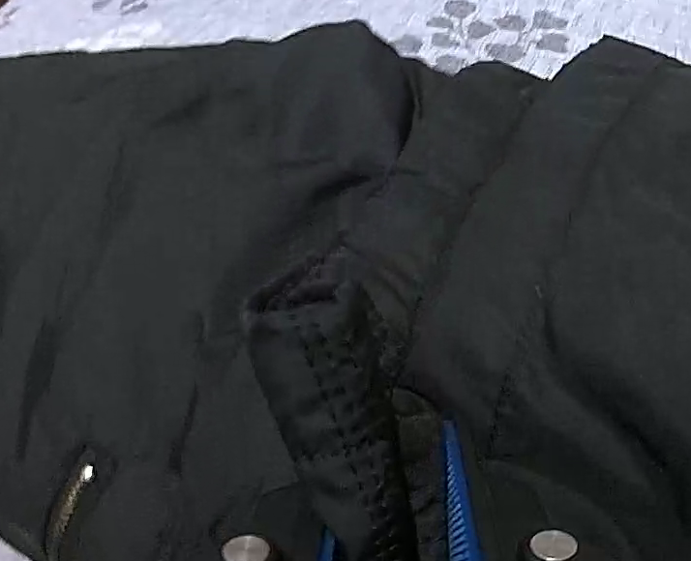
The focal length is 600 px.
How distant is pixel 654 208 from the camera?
146mm

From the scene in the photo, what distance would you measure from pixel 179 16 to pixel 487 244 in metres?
0.34

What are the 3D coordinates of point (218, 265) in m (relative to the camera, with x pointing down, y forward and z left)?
(-0.005, 0.181, 0.040)

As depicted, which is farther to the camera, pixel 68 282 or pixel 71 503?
pixel 68 282

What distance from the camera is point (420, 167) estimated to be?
0.18 meters

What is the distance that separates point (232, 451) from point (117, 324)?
6.4 centimetres

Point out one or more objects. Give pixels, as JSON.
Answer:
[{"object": "pants", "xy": [348, 399]}]

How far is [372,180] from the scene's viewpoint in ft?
0.62

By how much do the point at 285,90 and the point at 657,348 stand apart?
16.6 cm

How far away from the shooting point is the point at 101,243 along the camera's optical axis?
20.0 cm

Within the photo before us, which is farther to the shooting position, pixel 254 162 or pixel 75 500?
pixel 254 162

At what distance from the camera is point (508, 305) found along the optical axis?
137mm

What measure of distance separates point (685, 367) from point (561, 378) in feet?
0.10

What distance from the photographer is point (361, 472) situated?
0.254 ft

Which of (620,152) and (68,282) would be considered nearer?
(620,152)

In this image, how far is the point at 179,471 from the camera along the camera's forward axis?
0.15 meters

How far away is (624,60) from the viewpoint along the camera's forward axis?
184mm

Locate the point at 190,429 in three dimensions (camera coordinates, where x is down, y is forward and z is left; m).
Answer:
(0.040, 0.154, 0.043)
